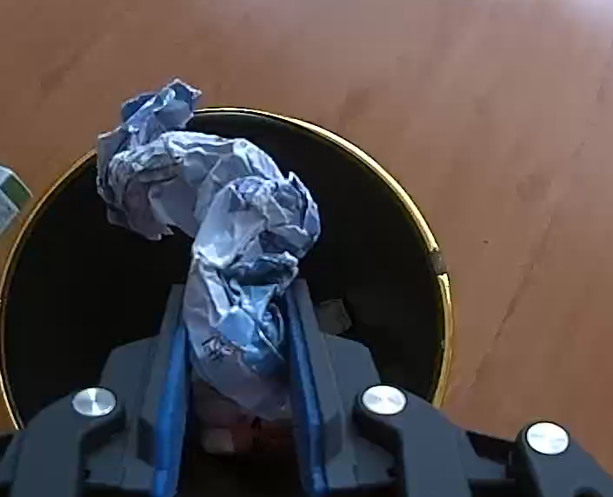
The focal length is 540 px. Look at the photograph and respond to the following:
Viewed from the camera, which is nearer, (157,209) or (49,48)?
(157,209)

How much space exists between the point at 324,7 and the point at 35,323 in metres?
0.526

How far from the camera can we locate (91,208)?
314 millimetres

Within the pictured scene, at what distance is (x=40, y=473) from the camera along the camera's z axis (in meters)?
0.062

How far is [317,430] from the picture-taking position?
0.262ft

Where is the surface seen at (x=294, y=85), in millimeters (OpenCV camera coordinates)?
(-12, -188, 599)

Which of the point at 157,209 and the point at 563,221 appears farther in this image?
the point at 563,221

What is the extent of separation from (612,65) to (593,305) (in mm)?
327

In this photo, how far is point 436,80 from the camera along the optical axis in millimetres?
598

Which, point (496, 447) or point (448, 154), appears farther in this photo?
point (448, 154)

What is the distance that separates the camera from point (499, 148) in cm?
57.3

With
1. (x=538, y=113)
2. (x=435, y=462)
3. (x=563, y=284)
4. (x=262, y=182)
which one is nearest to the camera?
(x=435, y=462)

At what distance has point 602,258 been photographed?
1.757 ft

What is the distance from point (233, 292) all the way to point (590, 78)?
2.161 ft

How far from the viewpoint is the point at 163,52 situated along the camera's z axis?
0.617 m

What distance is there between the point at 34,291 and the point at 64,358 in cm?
5.8

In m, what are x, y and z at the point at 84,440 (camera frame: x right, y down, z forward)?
(-0.031, 0.029, 0.071)

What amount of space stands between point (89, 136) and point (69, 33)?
17.9 centimetres

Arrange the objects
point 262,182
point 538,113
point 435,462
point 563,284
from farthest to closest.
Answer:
point 538,113
point 563,284
point 262,182
point 435,462

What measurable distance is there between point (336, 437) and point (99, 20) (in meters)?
0.710

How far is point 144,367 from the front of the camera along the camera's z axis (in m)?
0.094

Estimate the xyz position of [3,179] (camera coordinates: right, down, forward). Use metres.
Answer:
(-0.086, -0.018, 0.134)

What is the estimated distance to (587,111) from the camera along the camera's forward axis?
58.6cm
